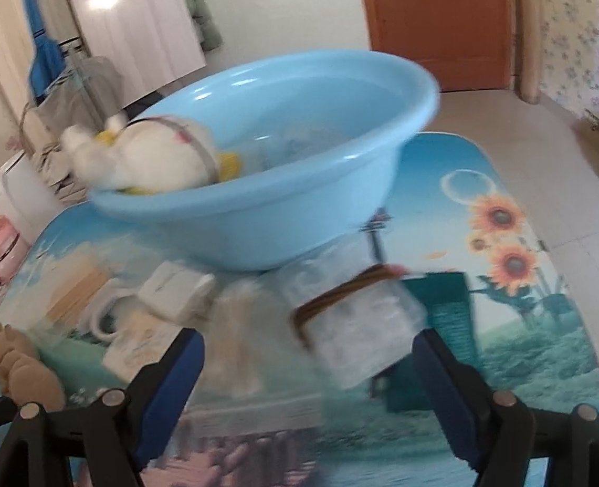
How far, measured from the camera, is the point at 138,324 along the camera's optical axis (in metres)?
0.180

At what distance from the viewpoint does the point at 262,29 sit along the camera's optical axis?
1.285 metres

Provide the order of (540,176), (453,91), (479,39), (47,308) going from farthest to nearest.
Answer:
(453,91), (479,39), (540,176), (47,308)

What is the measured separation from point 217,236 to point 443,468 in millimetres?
162

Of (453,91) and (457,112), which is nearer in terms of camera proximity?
(457,112)

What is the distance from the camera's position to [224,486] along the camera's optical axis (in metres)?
0.123

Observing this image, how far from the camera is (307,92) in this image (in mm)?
292

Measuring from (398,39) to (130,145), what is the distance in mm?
1639

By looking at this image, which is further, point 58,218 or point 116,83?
point 116,83

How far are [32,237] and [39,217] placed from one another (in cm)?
4.9

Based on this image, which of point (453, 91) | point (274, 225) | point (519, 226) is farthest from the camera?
point (453, 91)

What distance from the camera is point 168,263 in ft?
0.679

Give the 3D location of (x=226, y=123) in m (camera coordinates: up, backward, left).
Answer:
(0.124, -0.310, 0.076)

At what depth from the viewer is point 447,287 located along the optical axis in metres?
0.175

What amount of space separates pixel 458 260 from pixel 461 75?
5.897 ft

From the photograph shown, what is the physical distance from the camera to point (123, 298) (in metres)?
0.230

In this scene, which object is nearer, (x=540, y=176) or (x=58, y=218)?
(x=58, y=218)

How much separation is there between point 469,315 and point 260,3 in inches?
61.74

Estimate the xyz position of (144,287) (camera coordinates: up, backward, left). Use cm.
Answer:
(-2.9, -19.8, 10.4)

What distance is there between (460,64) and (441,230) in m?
1.754

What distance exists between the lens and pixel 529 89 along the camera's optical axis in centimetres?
132.0

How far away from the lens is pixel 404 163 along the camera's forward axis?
0.274 m

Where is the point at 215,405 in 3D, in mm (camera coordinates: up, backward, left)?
(-79, -140, 42)
